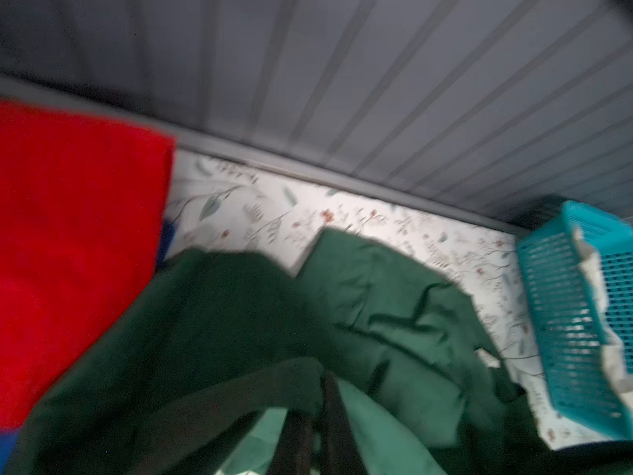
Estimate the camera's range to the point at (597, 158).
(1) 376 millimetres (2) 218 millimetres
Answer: (1) 376 millimetres
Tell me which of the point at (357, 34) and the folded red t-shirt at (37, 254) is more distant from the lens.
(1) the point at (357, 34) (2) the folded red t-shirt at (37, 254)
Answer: (1) the point at (357, 34)
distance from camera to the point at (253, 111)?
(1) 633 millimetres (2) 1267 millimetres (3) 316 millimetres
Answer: (3) 316 millimetres
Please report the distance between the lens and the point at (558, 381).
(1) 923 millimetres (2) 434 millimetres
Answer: (2) 434 millimetres
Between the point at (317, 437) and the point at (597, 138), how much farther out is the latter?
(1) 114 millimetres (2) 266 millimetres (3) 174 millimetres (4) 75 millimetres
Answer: (2) 266 millimetres
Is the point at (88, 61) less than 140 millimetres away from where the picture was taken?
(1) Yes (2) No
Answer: (2) No
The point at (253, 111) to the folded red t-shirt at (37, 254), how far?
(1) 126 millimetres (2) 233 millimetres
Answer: (2) 233 millimetres
